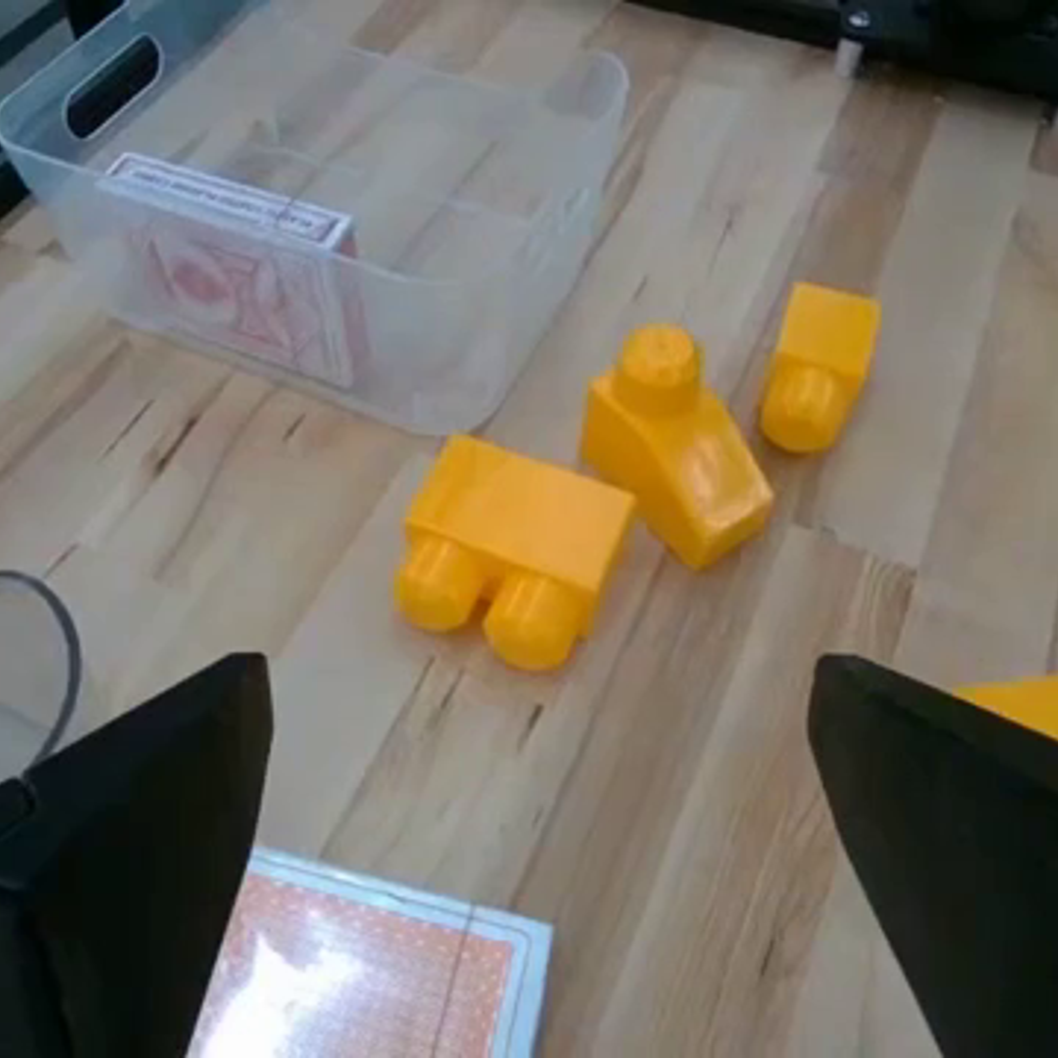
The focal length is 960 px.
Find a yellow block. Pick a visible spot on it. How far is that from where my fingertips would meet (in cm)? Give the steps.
Where the fingertips would meet: pixel (552, 704), depth ~ 11.0 cm
Yellow block: pixel (665, 445), depth ~ 30.0 cm
Forward = object depth - fingertip depth = 30.0 - 11.0 = 19.0 cm
Right of the fingertips ~ 5.3 cm
Down from the fingertips ~ -4.8 cm
Straight-line distance = sqrt(forward**2 + right**2 + down**2) = sqrt(19.0**2 + 5.3**2 + (-4.8)**2) = 20.3 cm
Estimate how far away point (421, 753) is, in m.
0.282
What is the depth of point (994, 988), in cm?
7.6
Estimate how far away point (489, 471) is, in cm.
30.1
